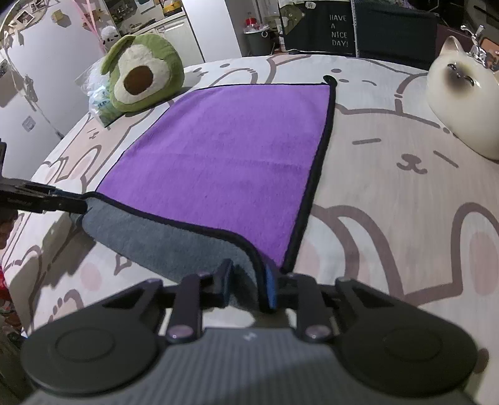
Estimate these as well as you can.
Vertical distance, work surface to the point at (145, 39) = 140 mm.
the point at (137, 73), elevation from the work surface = 83 mm.
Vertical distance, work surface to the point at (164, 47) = 104 mm.
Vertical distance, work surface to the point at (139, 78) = 70 mm.
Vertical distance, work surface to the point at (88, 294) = 0 mm.
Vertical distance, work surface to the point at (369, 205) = 0 mm.
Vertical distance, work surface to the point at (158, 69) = 71 mm.
